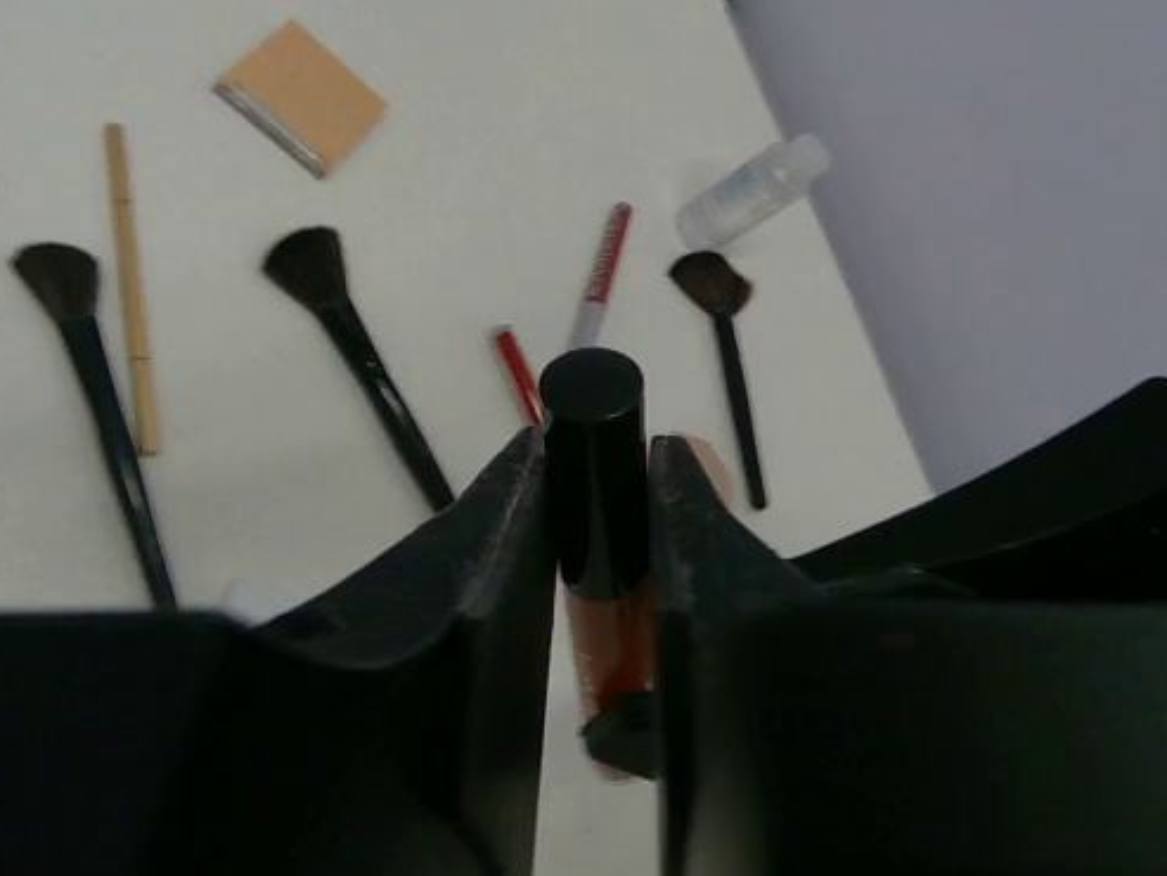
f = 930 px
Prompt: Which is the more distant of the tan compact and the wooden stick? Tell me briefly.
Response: I'd go with the tan compact.

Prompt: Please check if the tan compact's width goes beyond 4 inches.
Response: No

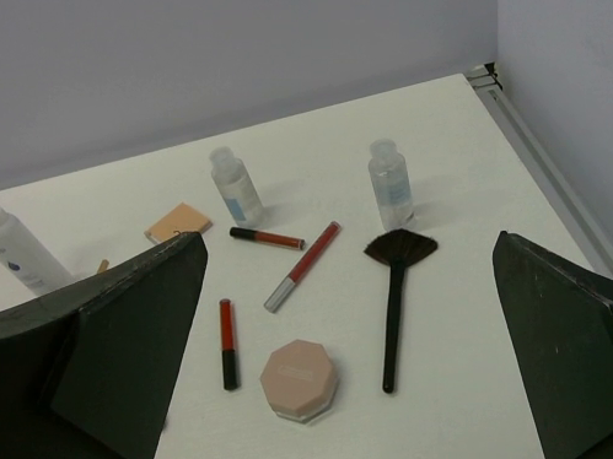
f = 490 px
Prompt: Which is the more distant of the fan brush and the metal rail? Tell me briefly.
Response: I'd go with the metal rail.

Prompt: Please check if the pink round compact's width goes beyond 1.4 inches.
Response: Yes

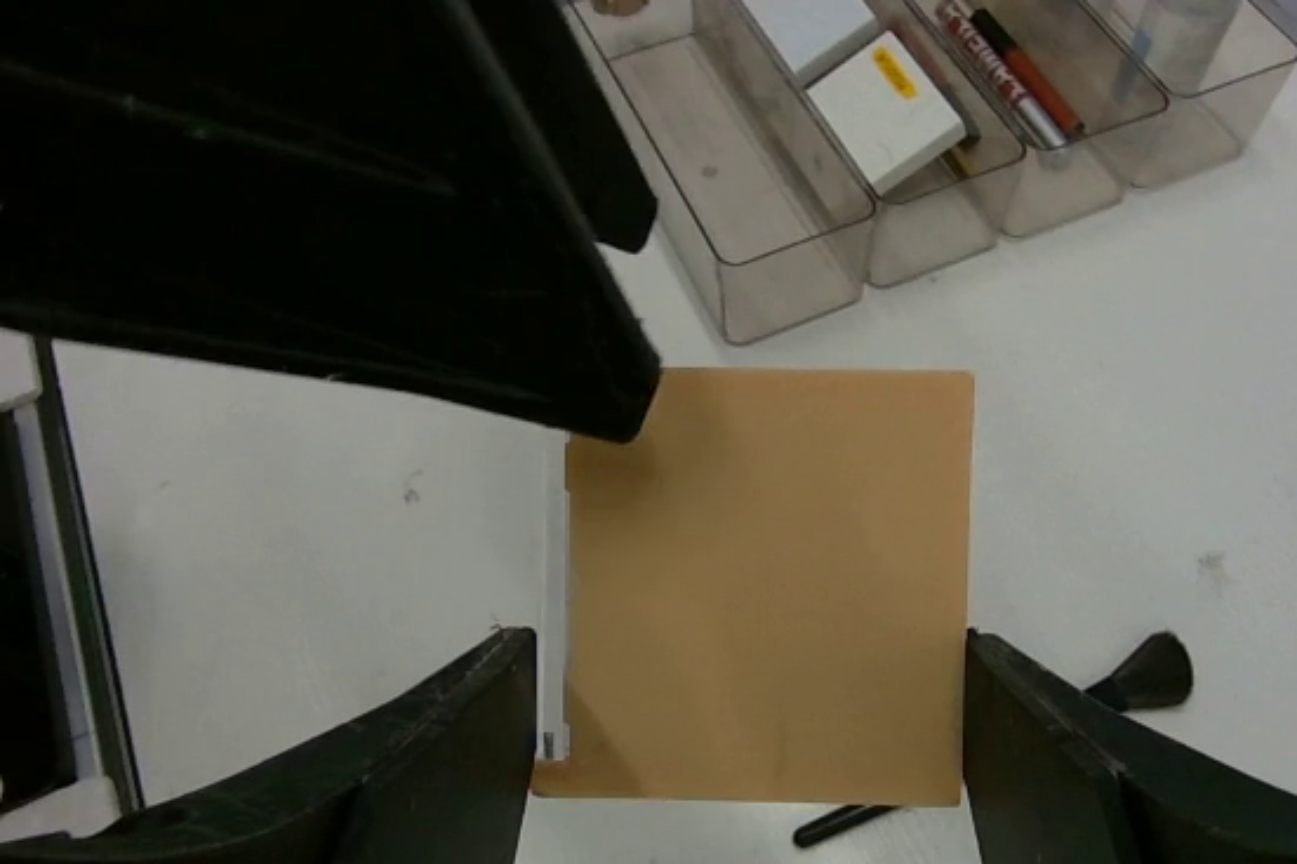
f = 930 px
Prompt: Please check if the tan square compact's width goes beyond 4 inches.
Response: No

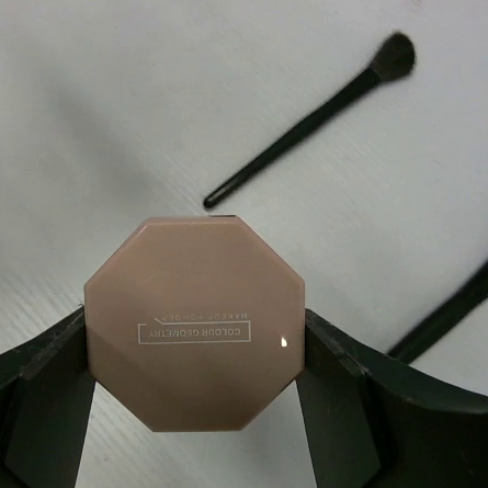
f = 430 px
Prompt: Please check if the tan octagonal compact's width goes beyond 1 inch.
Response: Yes

